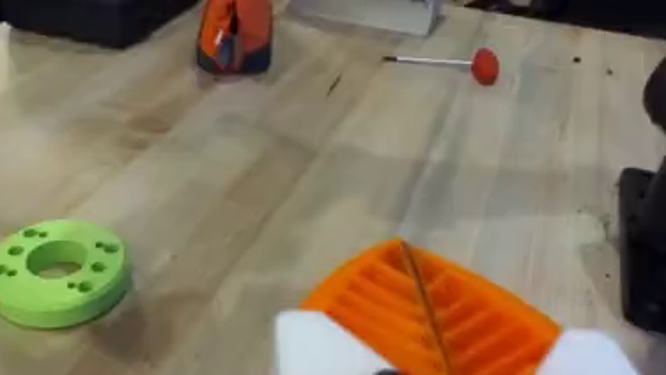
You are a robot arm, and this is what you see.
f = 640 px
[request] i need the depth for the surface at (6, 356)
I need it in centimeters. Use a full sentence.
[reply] From the viewpoint of this photo, the surface at (6, 356) is 34.1 centimeters away.
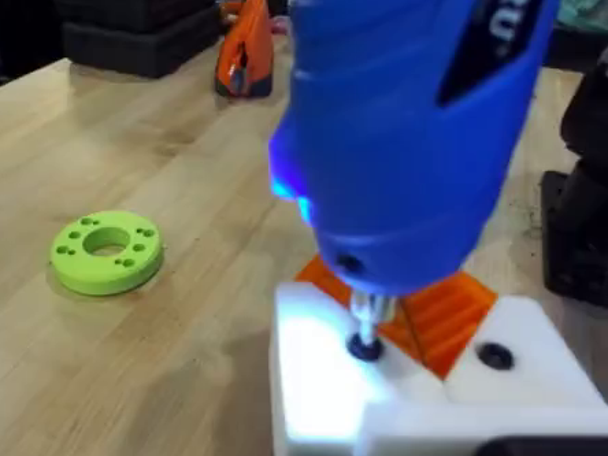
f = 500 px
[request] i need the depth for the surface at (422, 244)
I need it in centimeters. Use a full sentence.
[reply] From the viewpoint of this photo, the surface at (422, 244) is 12.5 centimeters away.
